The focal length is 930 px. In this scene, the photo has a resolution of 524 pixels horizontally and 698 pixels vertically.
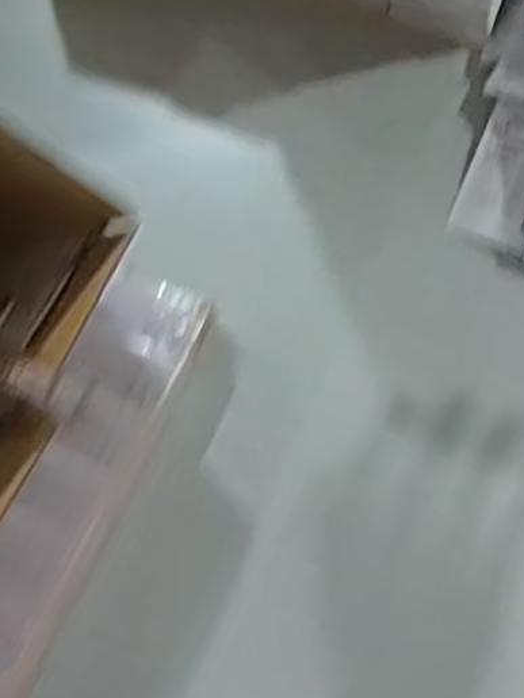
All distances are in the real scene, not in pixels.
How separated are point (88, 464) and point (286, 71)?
31.1 cm

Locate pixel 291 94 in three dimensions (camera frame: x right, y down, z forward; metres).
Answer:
(0.022, -0.186, 0.668)

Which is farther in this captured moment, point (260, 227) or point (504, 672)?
point (260, 227)

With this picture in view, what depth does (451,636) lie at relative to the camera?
549mm

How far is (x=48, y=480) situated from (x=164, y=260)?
0.507 ft

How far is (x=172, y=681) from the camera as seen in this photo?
561 millimetres

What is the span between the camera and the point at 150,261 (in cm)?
61.4

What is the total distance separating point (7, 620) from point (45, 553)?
0.125ft

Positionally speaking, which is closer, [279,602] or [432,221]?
[279,602]

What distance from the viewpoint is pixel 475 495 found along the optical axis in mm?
569

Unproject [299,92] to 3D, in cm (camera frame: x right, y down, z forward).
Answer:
(2.7, -18.7, 66.6)

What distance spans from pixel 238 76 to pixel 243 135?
1.87 inches

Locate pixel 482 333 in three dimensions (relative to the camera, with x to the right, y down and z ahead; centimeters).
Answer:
(14.3, -1.0, 59.4)

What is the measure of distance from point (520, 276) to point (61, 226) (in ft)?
0.961

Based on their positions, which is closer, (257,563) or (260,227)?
(257,563)

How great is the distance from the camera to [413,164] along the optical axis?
0.637 metres

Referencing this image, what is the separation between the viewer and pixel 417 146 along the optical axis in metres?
0.640

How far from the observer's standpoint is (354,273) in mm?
625

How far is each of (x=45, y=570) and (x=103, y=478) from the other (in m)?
0.057

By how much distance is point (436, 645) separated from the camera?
0.548m

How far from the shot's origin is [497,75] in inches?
24.66
